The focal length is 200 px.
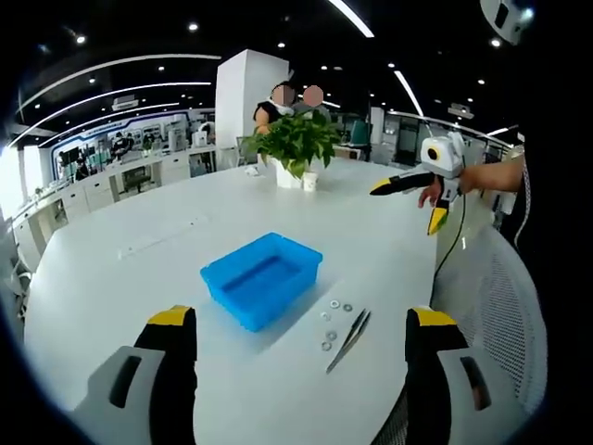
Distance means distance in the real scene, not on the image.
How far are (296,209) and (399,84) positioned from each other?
496.7cm

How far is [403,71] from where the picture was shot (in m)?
2.723

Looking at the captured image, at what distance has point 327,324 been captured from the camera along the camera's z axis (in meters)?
0.252

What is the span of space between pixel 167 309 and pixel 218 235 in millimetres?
237

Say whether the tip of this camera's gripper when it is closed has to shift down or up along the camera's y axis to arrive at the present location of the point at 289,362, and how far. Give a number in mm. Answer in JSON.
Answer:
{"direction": "down", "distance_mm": 112}

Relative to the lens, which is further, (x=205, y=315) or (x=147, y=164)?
(x=147, y=164)

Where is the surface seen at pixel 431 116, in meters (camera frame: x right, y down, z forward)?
(3.854, -3.140, 4.153)

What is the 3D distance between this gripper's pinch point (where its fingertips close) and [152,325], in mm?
92

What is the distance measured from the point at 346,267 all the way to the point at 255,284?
0.177 meters

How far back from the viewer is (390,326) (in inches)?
9.45

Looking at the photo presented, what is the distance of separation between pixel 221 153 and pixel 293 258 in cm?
348.2

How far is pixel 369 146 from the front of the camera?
1.773m

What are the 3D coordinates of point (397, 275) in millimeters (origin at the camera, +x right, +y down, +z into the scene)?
(191, 104, 343)

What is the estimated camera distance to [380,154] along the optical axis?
381.5 centimetres

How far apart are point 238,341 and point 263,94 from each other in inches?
144.92

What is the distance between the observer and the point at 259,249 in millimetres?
356

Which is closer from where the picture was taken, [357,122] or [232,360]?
[232,360]

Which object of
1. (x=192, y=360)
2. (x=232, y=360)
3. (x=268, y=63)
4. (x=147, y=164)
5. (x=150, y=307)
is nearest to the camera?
(x=192, y=360)

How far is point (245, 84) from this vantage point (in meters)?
2.604

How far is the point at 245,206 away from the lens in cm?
62.1

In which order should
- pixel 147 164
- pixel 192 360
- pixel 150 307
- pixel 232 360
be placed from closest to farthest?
pixel 192 360
pixel 232 360
pixel 150 307
pixel 147 164

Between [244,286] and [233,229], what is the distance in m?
0.212

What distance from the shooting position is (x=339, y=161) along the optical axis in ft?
5.211

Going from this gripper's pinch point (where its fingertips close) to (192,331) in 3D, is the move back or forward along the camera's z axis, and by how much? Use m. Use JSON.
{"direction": "back", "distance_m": 0.036}

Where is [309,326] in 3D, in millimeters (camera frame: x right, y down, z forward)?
(13, 146, 248)

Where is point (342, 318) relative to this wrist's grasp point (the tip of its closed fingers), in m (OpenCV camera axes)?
(0.059, 0.083, 0.146)
